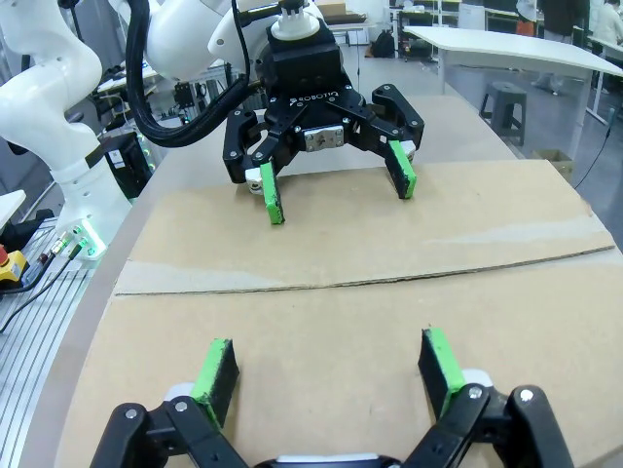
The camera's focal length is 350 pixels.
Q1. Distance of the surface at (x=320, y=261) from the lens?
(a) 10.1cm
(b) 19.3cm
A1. b

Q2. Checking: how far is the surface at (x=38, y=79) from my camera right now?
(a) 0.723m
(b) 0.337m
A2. b

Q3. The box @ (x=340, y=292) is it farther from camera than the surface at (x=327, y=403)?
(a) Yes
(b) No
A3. a

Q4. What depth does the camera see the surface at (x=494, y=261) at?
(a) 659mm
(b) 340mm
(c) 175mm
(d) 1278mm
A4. c

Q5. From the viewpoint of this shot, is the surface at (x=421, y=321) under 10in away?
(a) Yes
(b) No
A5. a

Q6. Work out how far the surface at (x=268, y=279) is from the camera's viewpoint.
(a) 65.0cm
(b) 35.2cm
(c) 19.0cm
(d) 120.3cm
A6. c

